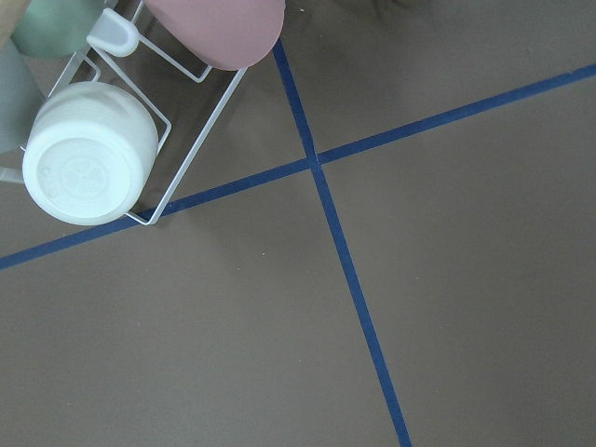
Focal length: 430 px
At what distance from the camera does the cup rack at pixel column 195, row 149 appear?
37.6 centimetres
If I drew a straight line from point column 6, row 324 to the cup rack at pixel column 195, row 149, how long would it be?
23.1 centimetres
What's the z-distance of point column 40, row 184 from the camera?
21.4 centimetres
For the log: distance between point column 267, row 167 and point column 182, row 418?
23.6 centimetres
